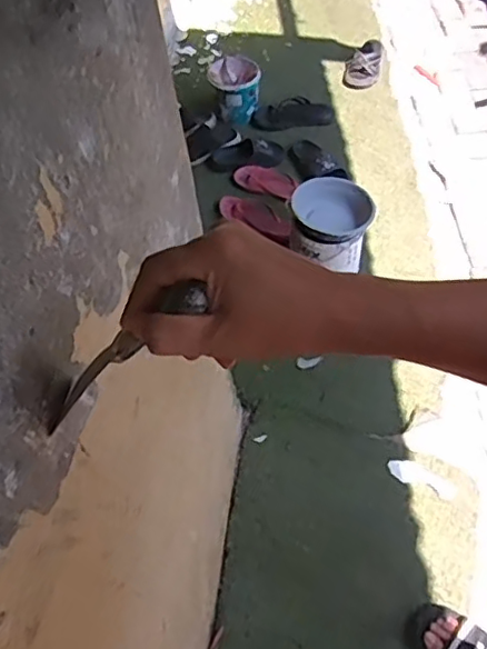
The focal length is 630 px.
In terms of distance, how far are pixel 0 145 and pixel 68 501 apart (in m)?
0.301

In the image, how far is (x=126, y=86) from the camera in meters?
0.560

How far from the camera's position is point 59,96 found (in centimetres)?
43.8

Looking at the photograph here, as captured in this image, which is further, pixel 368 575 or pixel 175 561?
pixel 368 575

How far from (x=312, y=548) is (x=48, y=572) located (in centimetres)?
96.0

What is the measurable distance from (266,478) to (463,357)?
3.676ft

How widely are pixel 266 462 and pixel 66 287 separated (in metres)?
1.070

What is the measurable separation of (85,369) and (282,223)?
1.374m

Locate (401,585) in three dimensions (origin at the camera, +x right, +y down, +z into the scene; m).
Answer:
(0.323, 0.516, 1.385)

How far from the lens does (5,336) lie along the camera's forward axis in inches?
16.07

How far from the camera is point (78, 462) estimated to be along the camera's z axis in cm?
56.0

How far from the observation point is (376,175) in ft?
6.433

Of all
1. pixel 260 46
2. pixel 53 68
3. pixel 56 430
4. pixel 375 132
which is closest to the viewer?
pixel 53 68

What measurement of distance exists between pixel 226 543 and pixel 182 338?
1.139m

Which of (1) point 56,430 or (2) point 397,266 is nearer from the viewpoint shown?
(1) point 56,430

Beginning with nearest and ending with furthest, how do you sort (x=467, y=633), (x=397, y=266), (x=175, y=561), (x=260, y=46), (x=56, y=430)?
(x=56, y=430) → (x=175, y=561) → (x=467, y=633) → (x=397, y=266) → (x=260, y=46)

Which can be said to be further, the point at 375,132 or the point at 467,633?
the point at 375,132

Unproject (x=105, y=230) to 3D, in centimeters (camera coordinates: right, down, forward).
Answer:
(-12.1, -8.4, 54.8)

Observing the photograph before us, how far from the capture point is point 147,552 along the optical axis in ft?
2.711

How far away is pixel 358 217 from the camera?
1.629 metres

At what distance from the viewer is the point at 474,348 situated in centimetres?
40.2

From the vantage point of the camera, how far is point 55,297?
46.9cm

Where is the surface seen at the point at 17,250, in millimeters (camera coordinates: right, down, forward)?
(-145, -49, 405)
